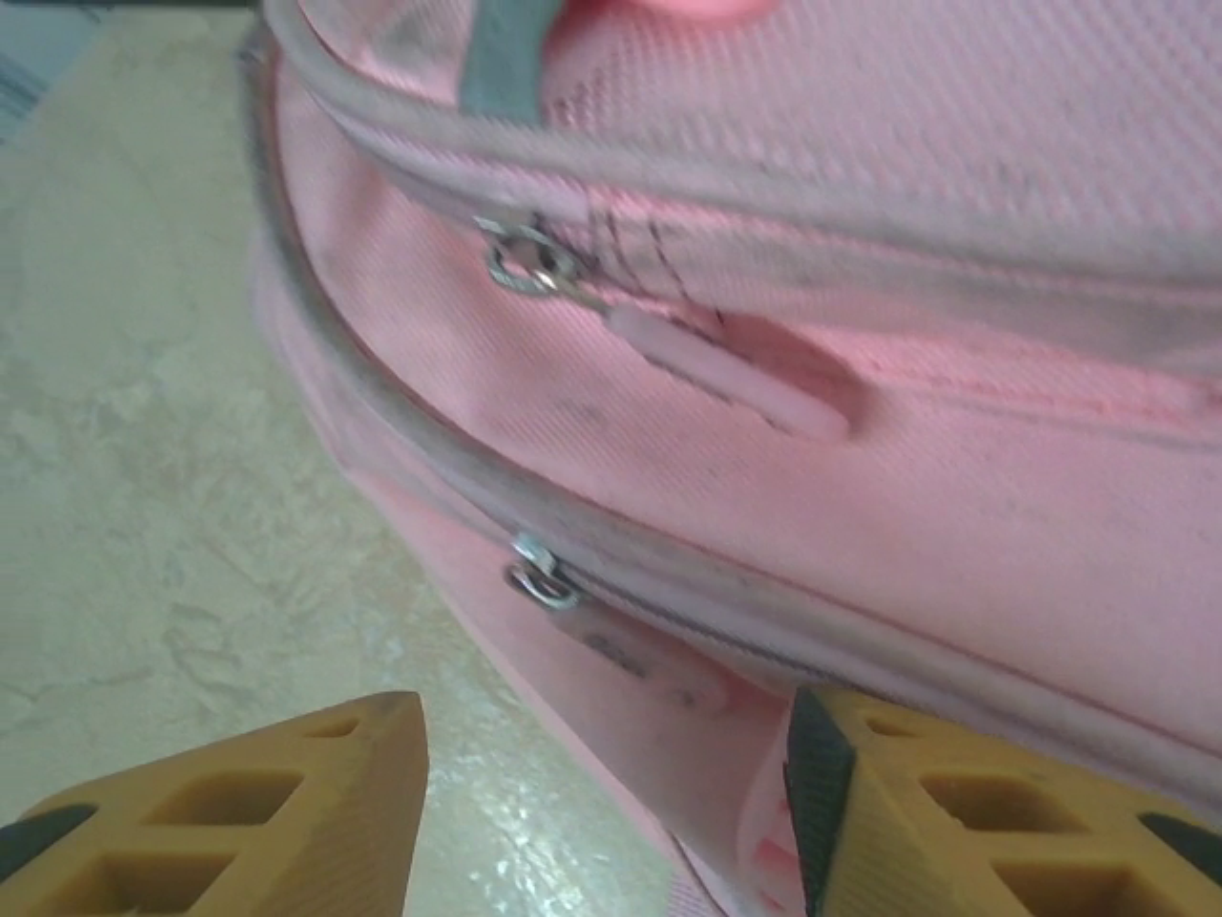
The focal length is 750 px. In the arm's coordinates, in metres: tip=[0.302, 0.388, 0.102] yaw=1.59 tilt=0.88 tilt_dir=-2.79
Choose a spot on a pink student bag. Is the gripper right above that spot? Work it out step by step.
Pink student bag: pixel (766, 354)
Where the gripper would land: (653, 725)
Offset right in the picture: about 0.024 m
Offset up in the picture: about 0.043 m
Picture right, in the arm's axes = (cos(yaw), sin(yaw)) = (cos(1.59), sin(1.59)) = (-0.019, 1.000)
Picture up, in the arm's axes = (-sin(yaw), cos(yaw)) = (-1.000, -0.019)
Move = offset right * picture right + offset up * picture up = 0.024 * (-0.019, 1.000) + 0.043 * (-1.000, -0.019) = (-0.043, 0.023) m
Goal = tip + move = (0.302, 0.388) + (-0.043, 0.023) = (0.259, 0.411) m
Distance to move = sqrt((-0.043)^2 + 0.023^2) = 0.049 m
Lined up (within 0.02 m)? 0.049 >= 0.02, so no
